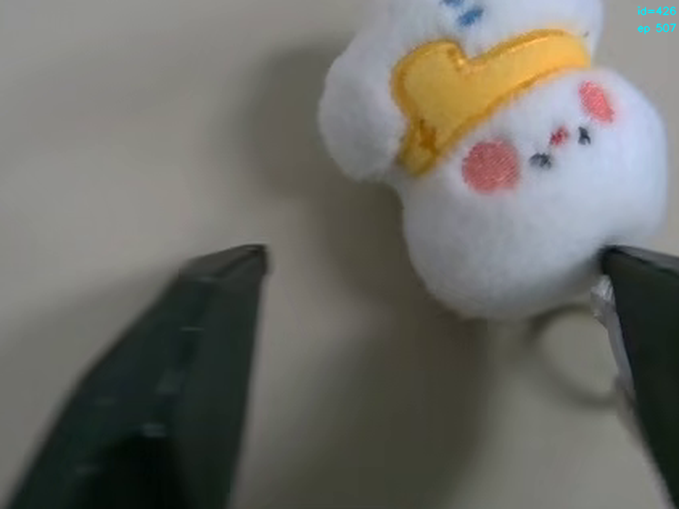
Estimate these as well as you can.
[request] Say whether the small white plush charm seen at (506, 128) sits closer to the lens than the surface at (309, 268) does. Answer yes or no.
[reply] Yes.
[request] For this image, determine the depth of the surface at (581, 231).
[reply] 0.098 metres.
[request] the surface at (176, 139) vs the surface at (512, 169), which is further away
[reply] The surface at (176, 139).
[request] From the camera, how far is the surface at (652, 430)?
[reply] 0.085 metres.
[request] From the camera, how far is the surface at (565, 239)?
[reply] 0.098 metres.
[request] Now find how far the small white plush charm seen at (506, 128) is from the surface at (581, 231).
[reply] 0.020 metres.
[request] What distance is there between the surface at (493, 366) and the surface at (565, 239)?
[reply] 0.030 metres.
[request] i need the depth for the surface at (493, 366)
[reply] 0.116 metres.
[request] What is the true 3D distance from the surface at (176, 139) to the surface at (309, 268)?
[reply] 0.036 metres.
